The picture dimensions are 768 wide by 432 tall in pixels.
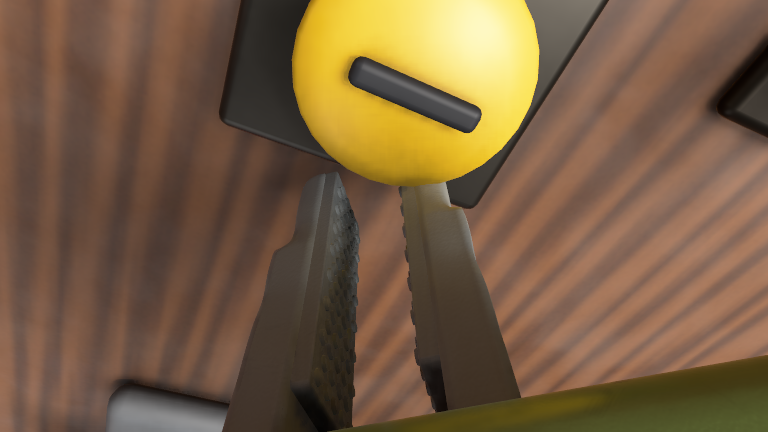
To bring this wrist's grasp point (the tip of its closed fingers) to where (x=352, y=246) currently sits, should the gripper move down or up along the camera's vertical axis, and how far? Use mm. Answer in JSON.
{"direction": "down", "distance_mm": 24}

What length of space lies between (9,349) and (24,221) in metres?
0.088

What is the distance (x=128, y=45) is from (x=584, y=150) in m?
0.145

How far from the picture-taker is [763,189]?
158 millimetres

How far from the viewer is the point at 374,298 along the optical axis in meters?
0.191

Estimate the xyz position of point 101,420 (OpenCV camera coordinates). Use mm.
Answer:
(-158, 114, 249)

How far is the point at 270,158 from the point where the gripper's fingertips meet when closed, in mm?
37

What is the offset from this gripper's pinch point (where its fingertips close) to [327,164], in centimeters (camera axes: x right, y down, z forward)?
(-1.7, -0.2, 0.7)

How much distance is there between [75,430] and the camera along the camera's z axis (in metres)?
0.256

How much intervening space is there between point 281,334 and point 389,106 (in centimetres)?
4.9

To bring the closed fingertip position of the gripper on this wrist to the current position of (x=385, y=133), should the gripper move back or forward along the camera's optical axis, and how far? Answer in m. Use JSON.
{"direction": "back", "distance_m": 0.050}

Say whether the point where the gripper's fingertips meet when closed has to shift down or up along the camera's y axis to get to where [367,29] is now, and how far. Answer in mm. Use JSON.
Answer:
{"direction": "up", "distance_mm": 19}

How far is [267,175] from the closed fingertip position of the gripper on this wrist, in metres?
0.039

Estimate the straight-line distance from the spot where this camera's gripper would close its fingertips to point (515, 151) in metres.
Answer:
0.047

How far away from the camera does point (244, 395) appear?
0.070 m

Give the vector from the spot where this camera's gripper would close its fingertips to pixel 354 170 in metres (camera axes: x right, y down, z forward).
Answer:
(-0.005, 0.005, -0.040)

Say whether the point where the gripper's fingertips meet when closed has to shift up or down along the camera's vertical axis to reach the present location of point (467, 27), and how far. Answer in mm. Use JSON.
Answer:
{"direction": "up", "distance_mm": 20}

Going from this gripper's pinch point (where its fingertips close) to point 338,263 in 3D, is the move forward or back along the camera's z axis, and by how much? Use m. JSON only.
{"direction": "back", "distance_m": 0.043}

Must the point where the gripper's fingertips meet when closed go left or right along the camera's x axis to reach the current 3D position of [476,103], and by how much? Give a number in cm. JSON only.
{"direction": "right", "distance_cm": 2.1}

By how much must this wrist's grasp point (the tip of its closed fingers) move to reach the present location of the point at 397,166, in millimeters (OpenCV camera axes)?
(5, 4, -45)
